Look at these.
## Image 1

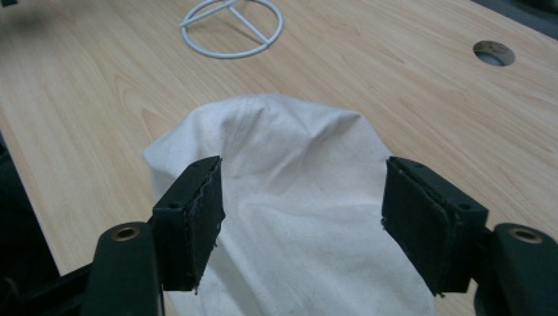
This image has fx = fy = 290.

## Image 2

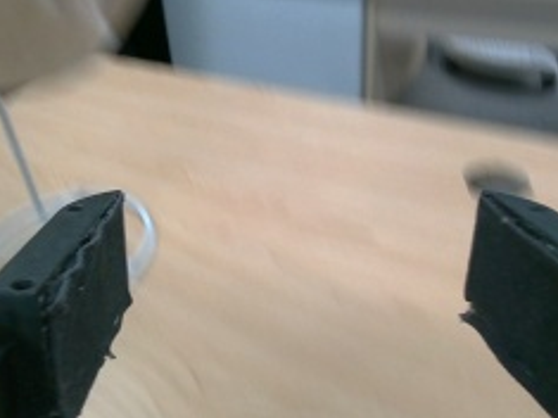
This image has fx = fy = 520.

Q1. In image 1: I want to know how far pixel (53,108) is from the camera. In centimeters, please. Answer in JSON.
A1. {"answer_cm": 31.1}

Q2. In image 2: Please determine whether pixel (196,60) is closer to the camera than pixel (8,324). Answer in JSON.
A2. {"answer": false}

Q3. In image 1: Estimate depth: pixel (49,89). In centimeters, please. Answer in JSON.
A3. {"answer_cm": 32.6}

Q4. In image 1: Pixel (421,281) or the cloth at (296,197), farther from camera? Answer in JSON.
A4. {"answer": "cloth at (296,197)"}

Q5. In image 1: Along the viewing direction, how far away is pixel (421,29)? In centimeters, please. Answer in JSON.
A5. {"answer_cm": 38.8}

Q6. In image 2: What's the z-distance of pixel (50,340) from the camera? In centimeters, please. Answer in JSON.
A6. {"answer_cm": 6.6}

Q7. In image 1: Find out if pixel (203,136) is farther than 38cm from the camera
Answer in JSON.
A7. {"answer": false}

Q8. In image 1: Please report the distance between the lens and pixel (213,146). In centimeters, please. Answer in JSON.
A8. {"answer_cm": 18.0}

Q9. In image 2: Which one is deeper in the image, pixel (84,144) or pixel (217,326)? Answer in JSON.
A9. {"answer": "pixel (84,144)"}

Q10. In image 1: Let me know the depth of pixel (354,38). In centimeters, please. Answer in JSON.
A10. {"answer_cm": 37.6}

